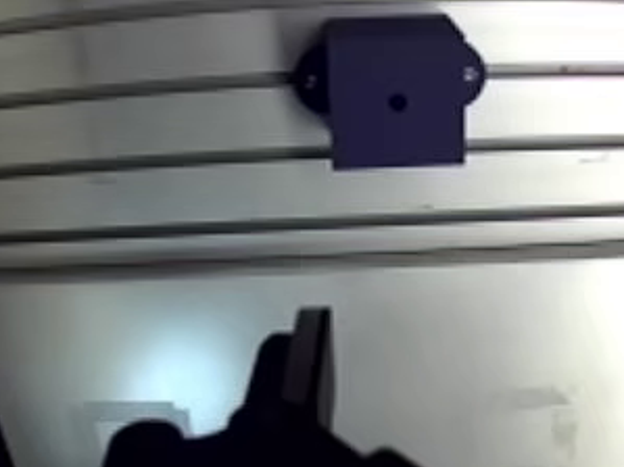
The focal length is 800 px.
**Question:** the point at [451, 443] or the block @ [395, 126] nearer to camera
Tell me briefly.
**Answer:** Should be the block @ [395, 126].

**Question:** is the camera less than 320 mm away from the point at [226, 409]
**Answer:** No

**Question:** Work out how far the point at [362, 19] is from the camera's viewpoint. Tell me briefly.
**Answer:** Depth: 471 mm.

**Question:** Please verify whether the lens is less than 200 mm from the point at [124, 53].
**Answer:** No

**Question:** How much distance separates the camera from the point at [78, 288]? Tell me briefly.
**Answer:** Its depth is about 551 mm.

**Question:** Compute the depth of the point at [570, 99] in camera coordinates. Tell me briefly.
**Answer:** 495 mm from the camera.

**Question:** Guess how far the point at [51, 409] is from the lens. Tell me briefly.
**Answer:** Approximately 598 mm.

